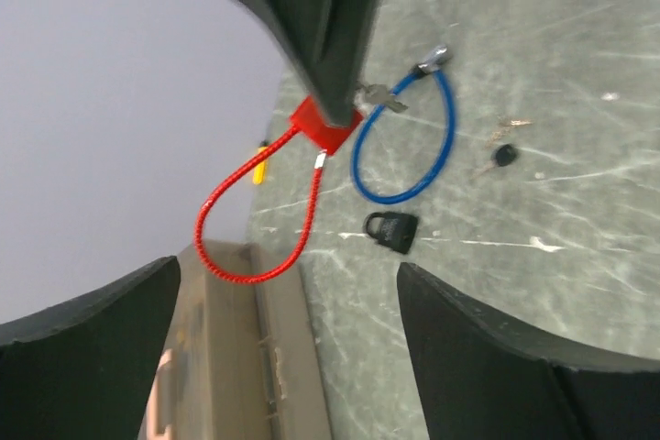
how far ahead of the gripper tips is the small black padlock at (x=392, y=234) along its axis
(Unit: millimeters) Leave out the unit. 260
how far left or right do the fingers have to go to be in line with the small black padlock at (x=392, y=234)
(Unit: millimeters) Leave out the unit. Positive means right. +128
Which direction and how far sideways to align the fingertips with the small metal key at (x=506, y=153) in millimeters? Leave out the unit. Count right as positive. +256
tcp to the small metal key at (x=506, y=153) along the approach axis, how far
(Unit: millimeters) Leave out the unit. 300
